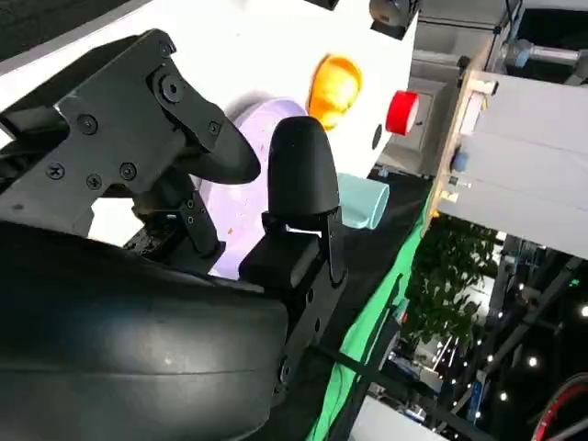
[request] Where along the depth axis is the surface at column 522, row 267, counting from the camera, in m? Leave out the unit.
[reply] 4.442
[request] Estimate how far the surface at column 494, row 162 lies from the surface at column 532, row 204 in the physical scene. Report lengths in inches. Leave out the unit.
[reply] 14.0
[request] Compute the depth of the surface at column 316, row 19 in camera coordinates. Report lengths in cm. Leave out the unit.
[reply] 40.2
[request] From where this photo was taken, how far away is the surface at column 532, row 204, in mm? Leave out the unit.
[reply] 2118
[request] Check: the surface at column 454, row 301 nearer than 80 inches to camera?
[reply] no
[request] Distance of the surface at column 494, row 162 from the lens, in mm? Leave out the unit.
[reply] 2066
